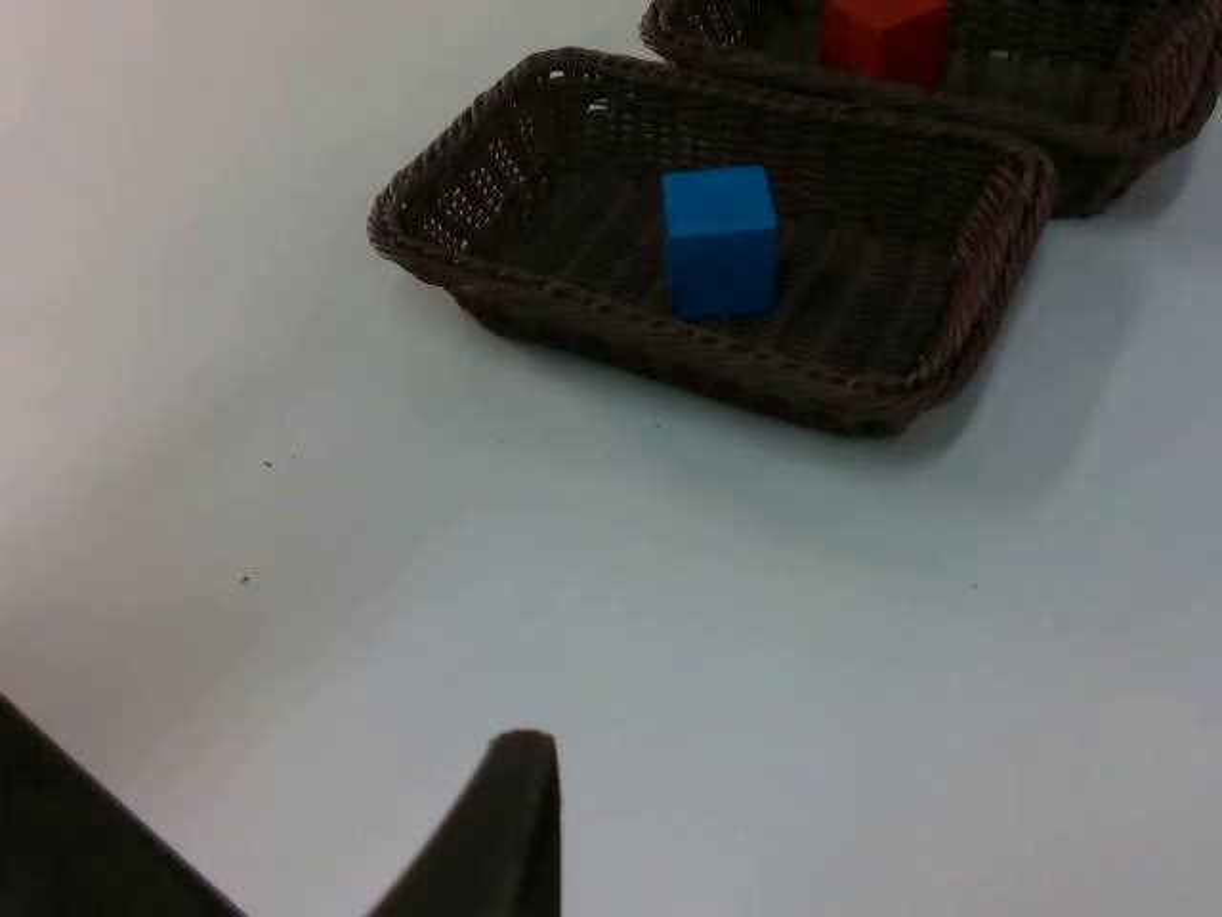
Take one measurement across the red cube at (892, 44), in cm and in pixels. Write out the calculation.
Actual size ≈ 6.8 cm
Endpoints: (820, 44), (946, 44)
Size in the image = 946 - 820 = 126 px
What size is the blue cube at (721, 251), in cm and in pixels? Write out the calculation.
Actual size ≈ 6.9 cm
Endpoints: (717, 168), (725, 315)
Size in the image = √((725 - 717)² + (315 - 168)²) = 147 px
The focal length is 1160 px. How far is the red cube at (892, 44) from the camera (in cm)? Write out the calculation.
Distance from the camera = focal length · actual size / size in the image = 1160 · 6.8 / 126 = 62.6 cm
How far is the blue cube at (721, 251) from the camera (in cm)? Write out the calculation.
Distance from the camera = focal length · actual size / size in the image = 1160 · 6.9 / 147 = 54.4 cm
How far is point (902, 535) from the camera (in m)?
0.484
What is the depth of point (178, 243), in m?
0.657
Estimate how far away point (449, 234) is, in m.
0.589
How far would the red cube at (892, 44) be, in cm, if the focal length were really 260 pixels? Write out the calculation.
Distance from the camera = focal length · actual size / size in the image = 260 · 6.8 / 126 = 14.0 cm
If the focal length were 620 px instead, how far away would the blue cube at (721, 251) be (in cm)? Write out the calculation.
Distance from the camera = focal length · actual size / size in the image = 620 · 6.9 / 147 = 29.1 cm
